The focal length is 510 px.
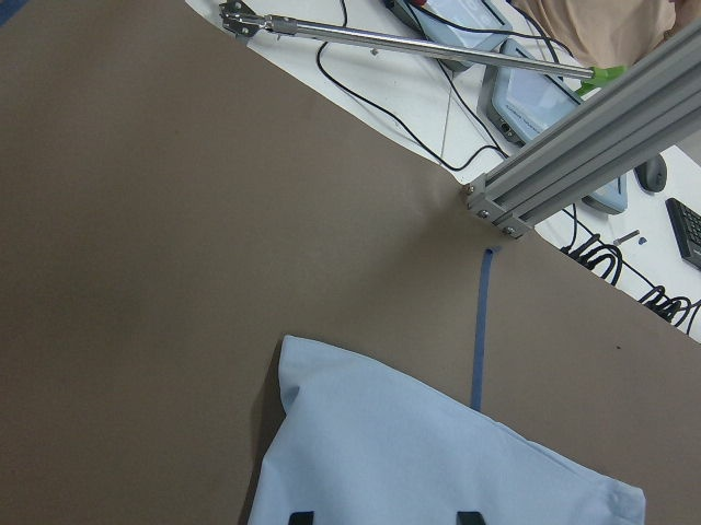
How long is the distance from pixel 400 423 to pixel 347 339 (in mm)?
66

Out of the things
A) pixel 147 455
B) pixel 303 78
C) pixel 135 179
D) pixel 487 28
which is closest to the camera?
pixel 147 455

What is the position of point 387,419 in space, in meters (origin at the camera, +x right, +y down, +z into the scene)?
(0.024, 0.102, 0.336)

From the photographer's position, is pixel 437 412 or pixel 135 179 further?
pixel 437 412

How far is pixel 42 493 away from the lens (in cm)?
22.5

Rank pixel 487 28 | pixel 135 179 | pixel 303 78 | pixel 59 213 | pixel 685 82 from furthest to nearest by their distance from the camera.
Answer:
pixel 487 28, pixel 303 78, pixel 685 82, pixel 135 179, pixel 59 213

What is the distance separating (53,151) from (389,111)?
44.9 centimetres

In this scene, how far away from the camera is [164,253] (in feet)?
0.99

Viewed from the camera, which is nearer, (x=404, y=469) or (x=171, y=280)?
(x=171, y=280)

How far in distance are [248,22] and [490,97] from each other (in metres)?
0.40

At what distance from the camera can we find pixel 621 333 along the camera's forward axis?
0.54 metres

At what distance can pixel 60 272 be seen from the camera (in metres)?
0.27

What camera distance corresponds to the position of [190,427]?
10.61 inches

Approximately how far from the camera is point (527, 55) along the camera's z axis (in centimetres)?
88.3

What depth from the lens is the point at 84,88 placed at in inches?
12.55

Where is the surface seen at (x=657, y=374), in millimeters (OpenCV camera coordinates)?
(325, 116, 539)

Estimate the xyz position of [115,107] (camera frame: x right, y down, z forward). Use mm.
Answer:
(-150, -101, 325)

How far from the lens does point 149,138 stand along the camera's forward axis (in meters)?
0.33

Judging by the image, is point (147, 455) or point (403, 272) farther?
point (403, 272)

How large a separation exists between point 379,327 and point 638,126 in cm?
23.5

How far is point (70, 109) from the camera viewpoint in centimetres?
30.8

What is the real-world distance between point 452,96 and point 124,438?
2.157ft

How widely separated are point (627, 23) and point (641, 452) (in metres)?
1.09
